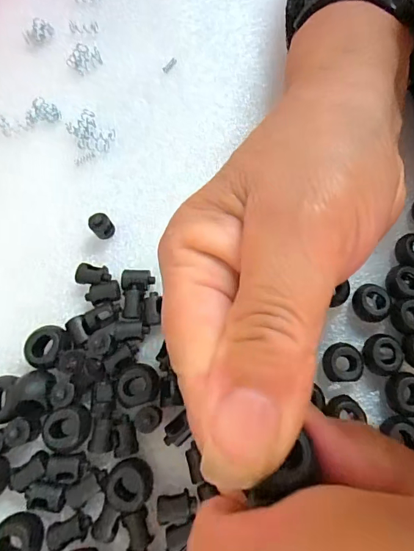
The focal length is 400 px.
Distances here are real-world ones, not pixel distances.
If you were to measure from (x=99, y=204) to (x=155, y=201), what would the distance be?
0.03 metres

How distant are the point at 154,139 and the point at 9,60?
0.328 feet

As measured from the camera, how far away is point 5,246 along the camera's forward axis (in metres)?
0.21

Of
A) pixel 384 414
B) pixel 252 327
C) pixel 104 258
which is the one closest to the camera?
pixel 252 327

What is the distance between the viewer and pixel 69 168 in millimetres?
217

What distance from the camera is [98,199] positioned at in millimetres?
214

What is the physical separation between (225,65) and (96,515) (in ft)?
0.77

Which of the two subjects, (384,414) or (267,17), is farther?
(267,17)

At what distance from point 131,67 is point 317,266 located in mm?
197

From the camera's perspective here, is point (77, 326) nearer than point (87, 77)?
Yes

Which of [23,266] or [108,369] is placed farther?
[23,266]

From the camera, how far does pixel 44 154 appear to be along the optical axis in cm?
21.8

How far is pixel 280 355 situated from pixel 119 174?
157 millimetres

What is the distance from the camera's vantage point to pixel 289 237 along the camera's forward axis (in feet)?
0.31

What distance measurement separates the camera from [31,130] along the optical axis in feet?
0.72

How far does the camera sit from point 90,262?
0.674 ft

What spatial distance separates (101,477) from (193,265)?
0.11m

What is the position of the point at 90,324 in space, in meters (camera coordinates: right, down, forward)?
(-0.050, 0.020, 0.191)

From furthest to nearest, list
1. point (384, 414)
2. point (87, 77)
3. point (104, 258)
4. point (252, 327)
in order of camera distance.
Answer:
point (87, 77)
point (104, 258)
point (384, 414)
point (252, 327)

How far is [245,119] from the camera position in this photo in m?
0.22

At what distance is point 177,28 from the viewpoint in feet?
0.79

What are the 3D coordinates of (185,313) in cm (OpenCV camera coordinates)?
(-0.5, 0.9, 10.9)

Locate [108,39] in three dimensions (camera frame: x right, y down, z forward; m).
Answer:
(-0.060, -0.145, 0.234)
